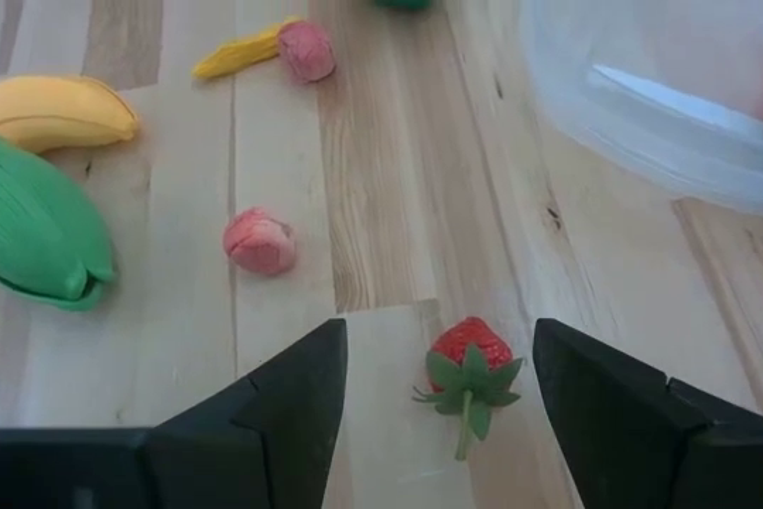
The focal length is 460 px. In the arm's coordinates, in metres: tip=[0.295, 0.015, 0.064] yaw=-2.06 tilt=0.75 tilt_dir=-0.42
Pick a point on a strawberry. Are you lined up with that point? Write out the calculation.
Strawberry: pixel (474, 366)
Where the gripper would land if lowered straight down: (440, 371)
Offset right in the image ≈ 0.012 m
Offset up in the image ≈ 0.002 m
Image right, in the arm's axes = (cos(yaw), sin(yaw)) = (cos(-2.06), sin(-2.06)) = (-0.470, -0.883)
Image up, in the arm's axes = (-sin(yaw), cos(yaw)) = (0.883, -0.470)
Move = offset right × image right + offset up × image up = 0.012 × (-0.470, -0.883) + 0.002 × (0.883, -0.470) = (-0.004, -0.012) m
Target = tip + move = (0.295, 0.015) + (-0.004, -0.012) = (0.291, 0.003) m
Length of the move = √((-0.004)² + (-0.012)²) = 0.013 m
Lined up (within 0.02 m)? 0.013 < 0.02, so yes
